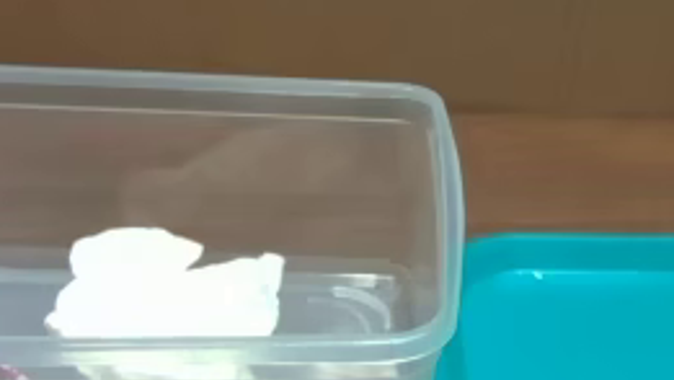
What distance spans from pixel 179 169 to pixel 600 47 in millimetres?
337

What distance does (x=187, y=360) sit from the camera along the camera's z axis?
0.728 ft

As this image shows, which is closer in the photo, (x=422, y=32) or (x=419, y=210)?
(x=419, y=210)

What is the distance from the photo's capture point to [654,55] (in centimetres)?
59.5

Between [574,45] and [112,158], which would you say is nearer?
[112,158]

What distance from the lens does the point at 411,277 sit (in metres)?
0.376

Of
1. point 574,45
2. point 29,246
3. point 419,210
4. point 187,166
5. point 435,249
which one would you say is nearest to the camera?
point 435,249

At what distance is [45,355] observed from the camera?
8.81 inches

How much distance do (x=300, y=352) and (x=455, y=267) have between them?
0.180 feet

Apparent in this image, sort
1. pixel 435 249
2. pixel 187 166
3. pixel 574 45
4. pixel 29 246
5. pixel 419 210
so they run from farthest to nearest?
pixel 574 45 > pixel 29 246 > pixel 187 166 > pixel 419 210 > pixel 435 249

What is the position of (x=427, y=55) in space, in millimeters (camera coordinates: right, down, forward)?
(66, -95, 605)

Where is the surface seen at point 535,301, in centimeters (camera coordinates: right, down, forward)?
(9.8, 5.5, 40.3)

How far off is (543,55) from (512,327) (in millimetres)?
274

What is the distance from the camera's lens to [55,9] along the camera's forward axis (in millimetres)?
609

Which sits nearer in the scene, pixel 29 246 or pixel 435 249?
pixel 435 249

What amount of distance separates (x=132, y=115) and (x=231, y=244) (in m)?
0.074

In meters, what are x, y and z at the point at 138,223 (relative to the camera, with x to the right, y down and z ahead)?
(-0.089, 0.016, 0.416)

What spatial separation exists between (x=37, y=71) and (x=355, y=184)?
140 mm

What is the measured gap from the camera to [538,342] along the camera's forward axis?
0.376m

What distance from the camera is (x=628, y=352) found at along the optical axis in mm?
366

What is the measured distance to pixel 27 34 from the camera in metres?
0.620

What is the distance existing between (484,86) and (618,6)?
0.368 ft

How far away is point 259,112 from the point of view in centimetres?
38.0
